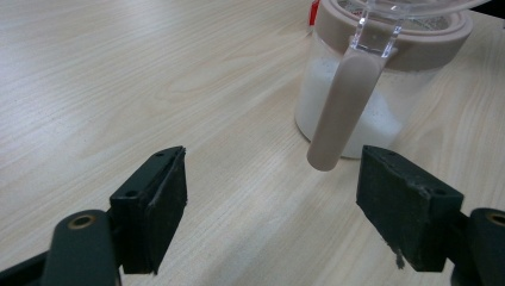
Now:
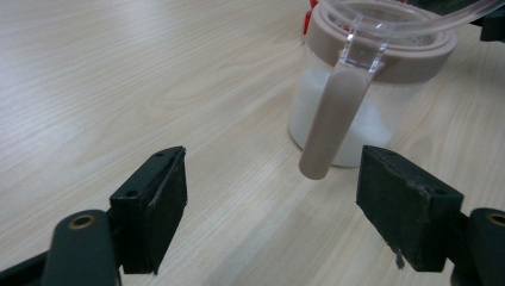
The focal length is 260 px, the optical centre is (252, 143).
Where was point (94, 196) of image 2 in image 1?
[100, 188]
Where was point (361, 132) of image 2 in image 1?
[371, 123]
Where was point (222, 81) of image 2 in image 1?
[227, 73]
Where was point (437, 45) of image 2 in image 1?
[453, 29]
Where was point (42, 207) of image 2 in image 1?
[48, 200]
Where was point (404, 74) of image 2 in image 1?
[417, 60]
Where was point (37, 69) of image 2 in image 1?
[41, 62]
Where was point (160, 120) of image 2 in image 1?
[165, 113]
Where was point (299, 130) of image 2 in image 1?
[307, 121]
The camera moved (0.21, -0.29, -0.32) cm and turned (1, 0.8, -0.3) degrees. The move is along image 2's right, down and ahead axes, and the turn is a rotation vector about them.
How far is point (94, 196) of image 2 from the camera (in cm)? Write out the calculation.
Same point in image 1: (100, 188)
Lens distortion: small
Without the rotation = (100, 188) rotated by (-1, -0.8, 0.3) degrees = (94, 192)
Shift in y = 192 − 196 = -4 px, too small to triangulate
Estimated depth ≈ 16.7 cm
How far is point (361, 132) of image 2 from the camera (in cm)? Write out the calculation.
Same point in image 1: (371, 123)
Lens distortion: small
Without the rotation = (371, 123) rotated by (-1, -0.8, 0.3) degrees = (367, 128)
Shift in x = 367 − 361 = 6 px, too small to triangulate
Estimated depth ≈ 16.7 cm
